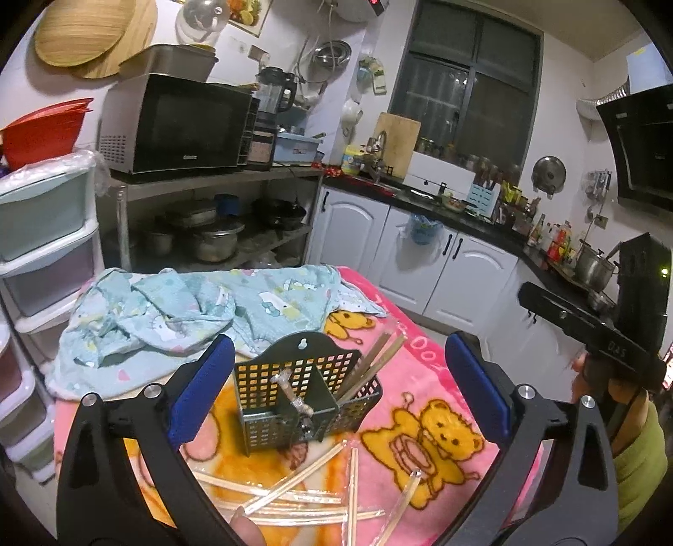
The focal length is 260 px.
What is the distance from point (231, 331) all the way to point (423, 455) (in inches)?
15.76

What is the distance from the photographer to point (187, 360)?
1.196 ft

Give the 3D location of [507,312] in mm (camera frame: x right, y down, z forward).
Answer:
(949, 249, 1194)

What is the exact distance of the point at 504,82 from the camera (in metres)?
1.340

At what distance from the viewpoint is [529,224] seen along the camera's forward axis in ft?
4.803

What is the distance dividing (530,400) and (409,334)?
21.77 inches

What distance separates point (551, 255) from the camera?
1225 millimetres

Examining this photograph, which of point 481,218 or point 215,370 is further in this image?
point 481,218

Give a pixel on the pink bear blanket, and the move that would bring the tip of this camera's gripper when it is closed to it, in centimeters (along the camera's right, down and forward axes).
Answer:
[420,358], offset (19.0, 16.8, 40.5)

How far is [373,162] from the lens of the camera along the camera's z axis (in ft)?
5.564

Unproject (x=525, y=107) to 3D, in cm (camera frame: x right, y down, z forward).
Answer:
(149.4, -126.6, 133.4)

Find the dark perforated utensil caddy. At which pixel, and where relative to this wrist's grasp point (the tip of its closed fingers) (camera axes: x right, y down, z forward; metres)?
(309,398), offset (-0.036, 0.147, 0.197)

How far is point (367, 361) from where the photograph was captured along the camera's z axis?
0.321 m

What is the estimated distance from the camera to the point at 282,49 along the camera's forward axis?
3.550ft

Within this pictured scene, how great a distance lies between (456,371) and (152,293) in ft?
1.724

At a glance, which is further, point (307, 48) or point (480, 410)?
point (307, 48)

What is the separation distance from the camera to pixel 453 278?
1.407 meters

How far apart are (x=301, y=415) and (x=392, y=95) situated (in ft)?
6.840

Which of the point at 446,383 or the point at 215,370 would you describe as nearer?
the point at 215,370
